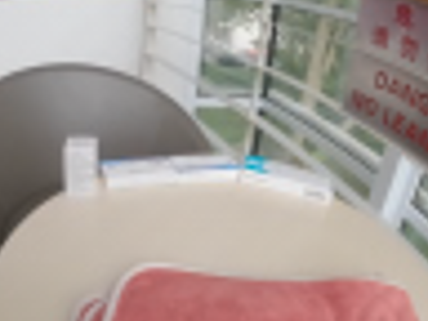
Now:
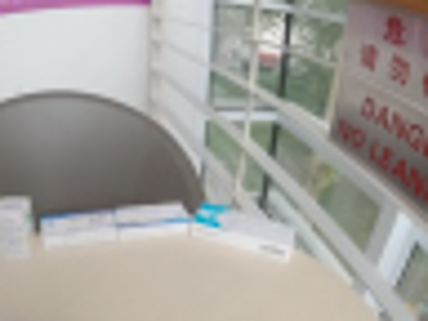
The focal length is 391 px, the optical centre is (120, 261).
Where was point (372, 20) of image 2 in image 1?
[384, 6]
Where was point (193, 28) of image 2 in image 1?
[190, 14]
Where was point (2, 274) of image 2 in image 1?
[66, 213]
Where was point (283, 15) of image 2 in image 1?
[269, 5]
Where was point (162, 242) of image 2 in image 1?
[218, 186]
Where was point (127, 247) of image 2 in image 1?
[187, 188]
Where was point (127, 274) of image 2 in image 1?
[195, 209]
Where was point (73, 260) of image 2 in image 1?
[140, 198]
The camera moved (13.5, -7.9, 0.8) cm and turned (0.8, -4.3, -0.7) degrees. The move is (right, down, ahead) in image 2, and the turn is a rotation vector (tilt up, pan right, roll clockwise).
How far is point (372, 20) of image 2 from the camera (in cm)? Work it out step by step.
In image 1: (384, 6)
Lens distortion: too large to triangulate
Depth ≈ 46.0 cm
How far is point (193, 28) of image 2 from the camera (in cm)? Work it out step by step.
In image 1: (190, 14)
Lens distortion: too large to triangulate
Depth ≈ 196.7 cm
